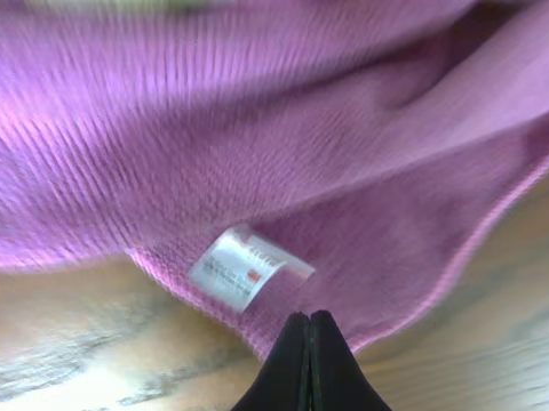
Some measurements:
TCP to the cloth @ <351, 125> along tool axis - 0.04 metres
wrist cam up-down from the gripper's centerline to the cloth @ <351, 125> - 0.05 metres up
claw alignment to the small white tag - 0.02 metres to the left, 0.01 metres up
